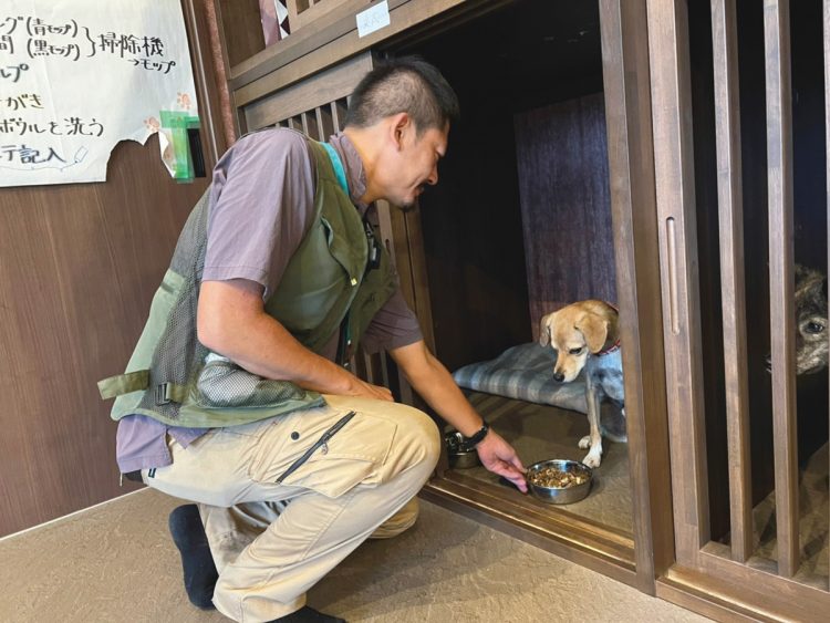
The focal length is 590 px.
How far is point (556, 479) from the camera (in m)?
1.737
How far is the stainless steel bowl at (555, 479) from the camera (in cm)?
167.0
